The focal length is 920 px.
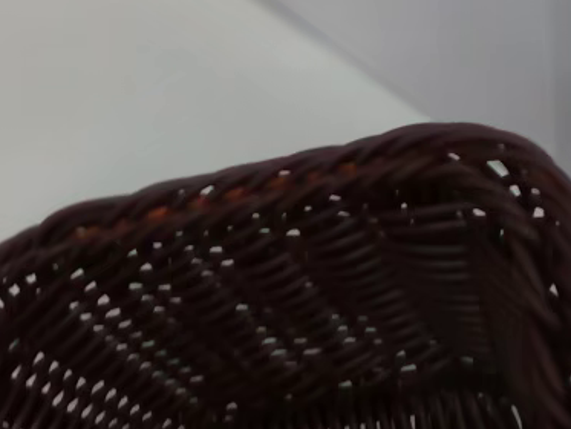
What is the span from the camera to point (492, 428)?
386 mm

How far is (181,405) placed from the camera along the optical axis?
1.350 ft

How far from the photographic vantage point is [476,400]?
0.394 meters

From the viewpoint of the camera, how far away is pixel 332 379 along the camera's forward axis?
0.407m

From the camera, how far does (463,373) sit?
0.399 m

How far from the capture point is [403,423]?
1.297 feet
